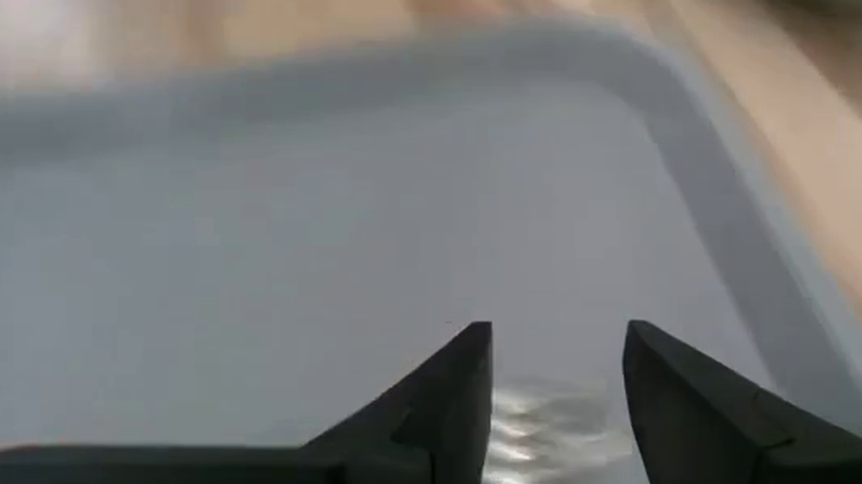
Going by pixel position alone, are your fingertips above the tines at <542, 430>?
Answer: Yes.
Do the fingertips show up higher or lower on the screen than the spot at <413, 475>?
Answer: The fingertips are higher in the picture.
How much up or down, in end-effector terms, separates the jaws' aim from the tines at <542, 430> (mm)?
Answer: That's 55 mm down, gripper frame.
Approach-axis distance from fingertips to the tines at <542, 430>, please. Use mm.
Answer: The tines at <542, 430>: 40 mm.
